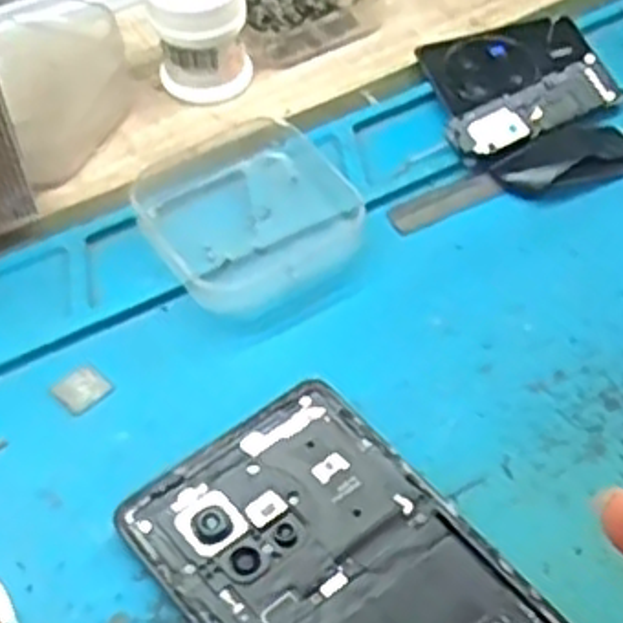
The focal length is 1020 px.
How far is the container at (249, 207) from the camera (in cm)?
33.4
